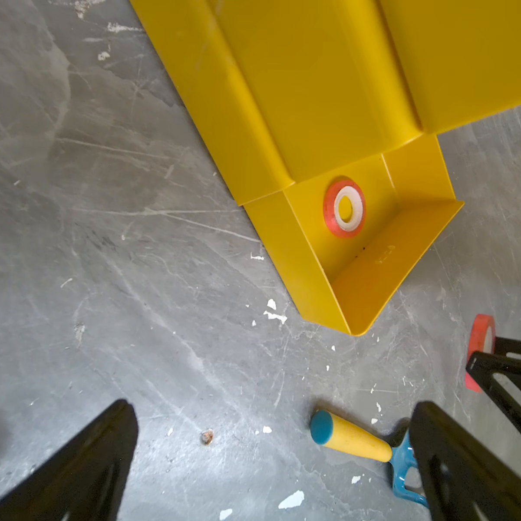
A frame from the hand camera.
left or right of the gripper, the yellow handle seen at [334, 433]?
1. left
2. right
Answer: 2. right
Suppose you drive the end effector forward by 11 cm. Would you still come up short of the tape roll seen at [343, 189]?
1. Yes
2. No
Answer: 1. Yes
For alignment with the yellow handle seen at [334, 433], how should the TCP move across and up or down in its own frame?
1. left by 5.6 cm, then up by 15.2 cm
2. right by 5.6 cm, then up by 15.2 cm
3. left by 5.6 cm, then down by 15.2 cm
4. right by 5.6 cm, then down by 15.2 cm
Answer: 4. right by 5.6 cm, then down by 15.2 cm
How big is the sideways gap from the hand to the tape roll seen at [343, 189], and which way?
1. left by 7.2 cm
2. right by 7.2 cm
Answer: 2. right by 7.2 cm
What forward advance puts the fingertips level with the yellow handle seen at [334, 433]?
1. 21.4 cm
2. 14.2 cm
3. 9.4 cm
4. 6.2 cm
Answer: 3. 9.4 cm
